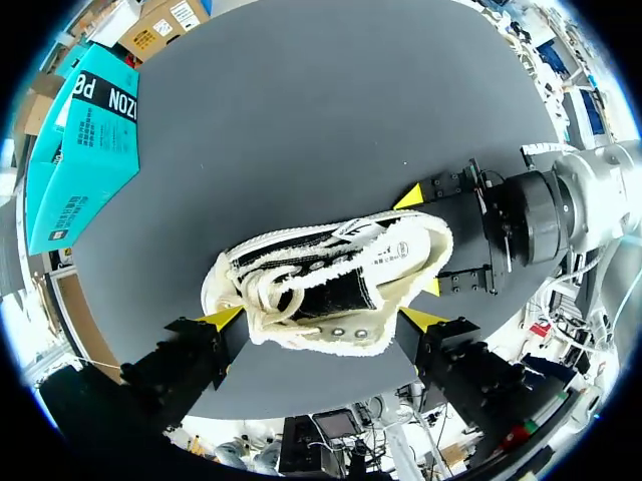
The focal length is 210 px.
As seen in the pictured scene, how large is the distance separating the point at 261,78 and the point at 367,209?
211 mm

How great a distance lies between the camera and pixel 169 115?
0.203 m

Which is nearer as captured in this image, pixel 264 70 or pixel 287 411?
pixel 264 70

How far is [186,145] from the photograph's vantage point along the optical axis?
20.9 cm

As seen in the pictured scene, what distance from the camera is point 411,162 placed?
0.219 m

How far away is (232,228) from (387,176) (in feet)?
0.595

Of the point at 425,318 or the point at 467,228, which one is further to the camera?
the point at 467,228

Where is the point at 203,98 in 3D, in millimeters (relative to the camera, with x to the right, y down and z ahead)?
(-158, -181, 203)

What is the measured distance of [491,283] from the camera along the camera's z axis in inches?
5.88

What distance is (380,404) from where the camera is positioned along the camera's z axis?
33.67 inches

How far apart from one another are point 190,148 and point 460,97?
0.377m

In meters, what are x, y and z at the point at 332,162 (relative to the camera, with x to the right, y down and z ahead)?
(0.010, -0.078, 0.217)

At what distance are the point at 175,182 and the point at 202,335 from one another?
0.230 m

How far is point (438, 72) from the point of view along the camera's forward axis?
20.5cm

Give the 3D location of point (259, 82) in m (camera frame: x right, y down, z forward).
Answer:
(-0.079, -0.190, 0.204)

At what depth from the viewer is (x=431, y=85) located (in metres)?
0.208

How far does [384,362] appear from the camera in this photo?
0.245 m

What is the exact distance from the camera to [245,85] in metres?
0.204

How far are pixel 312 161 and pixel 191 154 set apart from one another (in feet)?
0.501

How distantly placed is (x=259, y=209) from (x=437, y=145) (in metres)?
0.226

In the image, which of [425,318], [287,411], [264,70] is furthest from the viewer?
[287,411]

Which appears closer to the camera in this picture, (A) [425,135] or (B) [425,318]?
(B) [425,318]

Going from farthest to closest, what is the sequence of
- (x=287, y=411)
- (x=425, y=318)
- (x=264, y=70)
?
1. (x=287, y=411)
2. (x=264, y=70)
3. (x=425, y=318)
